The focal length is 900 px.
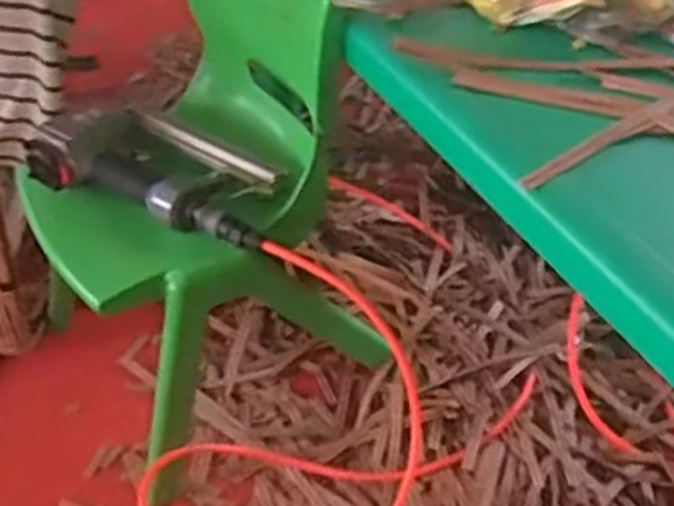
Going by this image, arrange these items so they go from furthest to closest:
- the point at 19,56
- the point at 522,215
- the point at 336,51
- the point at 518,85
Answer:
the point at 19,56 > the point at 336,51 > the point at 518,85 > the point at 522,215

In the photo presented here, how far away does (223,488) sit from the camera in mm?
1015

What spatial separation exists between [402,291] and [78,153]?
44.2cm

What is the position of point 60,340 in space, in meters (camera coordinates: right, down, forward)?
(-0.359, 0.114, 1.191)

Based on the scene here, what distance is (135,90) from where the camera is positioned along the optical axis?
1787 millimetres

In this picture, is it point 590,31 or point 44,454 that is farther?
point 44,454

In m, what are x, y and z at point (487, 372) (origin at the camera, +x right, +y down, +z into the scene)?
(0.179, 0.142, 1.067)

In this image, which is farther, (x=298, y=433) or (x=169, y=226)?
(x=298, y=433)

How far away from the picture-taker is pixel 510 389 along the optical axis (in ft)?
3.477

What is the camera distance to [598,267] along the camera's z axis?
57.5 centimetres

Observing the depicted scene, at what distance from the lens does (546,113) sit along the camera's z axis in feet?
2.270

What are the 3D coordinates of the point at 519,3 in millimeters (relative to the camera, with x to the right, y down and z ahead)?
(160, -218, 781)

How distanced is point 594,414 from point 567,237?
0.501 m

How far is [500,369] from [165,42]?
1003mm

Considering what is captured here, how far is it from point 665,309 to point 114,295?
0.519 meters

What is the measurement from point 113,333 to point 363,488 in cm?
41.0

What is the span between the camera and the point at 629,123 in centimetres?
65.9

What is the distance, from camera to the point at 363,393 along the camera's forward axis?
1.096 metres

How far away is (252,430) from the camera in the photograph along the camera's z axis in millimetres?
1070

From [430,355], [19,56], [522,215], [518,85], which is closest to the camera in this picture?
[522,215]

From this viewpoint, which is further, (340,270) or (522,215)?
(340,270)

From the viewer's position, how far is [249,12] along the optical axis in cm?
96.9

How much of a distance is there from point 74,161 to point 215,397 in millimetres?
339
